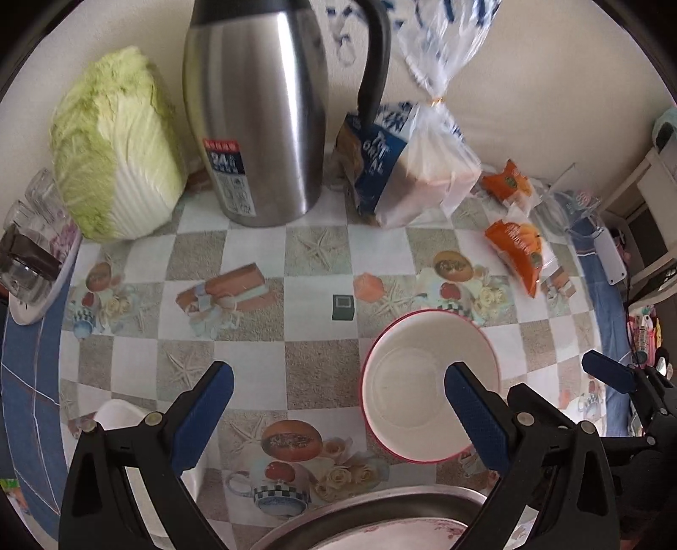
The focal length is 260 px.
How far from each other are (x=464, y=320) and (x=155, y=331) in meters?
0.286

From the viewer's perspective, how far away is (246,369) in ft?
0.704

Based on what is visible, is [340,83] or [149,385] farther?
[340,83]

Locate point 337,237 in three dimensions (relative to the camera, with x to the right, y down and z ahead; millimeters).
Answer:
(-1, -57, 271)

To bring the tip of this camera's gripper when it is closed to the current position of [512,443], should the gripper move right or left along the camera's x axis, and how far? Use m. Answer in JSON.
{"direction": "right", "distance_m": 0.053}

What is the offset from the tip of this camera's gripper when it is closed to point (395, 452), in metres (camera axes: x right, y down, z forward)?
(0.040, 0.076, 0.020)

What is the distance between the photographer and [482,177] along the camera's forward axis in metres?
0.313

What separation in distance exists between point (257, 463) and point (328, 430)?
7.2 centimetres

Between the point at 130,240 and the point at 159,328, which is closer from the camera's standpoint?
the point at 159,328

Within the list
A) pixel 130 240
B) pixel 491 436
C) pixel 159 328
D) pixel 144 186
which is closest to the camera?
pixel 491 436

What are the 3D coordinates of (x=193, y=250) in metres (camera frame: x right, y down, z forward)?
(-0.157, -0.044, 0.251)

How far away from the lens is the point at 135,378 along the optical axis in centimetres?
19.4

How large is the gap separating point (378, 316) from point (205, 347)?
0.167 metres

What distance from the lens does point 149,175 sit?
17.4 cm

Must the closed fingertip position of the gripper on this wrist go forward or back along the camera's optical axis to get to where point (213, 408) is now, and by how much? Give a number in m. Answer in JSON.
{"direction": "back", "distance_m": 0.045}

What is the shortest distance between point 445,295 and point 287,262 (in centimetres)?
16.8

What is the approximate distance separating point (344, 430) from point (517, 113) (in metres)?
0.478

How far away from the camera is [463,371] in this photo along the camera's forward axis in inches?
3.81

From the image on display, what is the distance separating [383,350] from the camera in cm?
21.5

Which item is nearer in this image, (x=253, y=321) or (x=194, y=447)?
(x=194, y=447)

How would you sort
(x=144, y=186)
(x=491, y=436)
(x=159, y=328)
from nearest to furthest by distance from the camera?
(x=491, y=436)
(x=144, y=186)
(x=159, y=328)

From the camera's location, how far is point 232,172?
193mm

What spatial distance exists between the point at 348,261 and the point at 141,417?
23.6 centimetres

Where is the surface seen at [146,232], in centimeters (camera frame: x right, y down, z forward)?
(-21.6, -6.6, 22.9)

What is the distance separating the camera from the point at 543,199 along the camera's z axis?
1.060 feet

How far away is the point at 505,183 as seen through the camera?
0.970 feet

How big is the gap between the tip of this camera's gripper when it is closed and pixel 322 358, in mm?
99
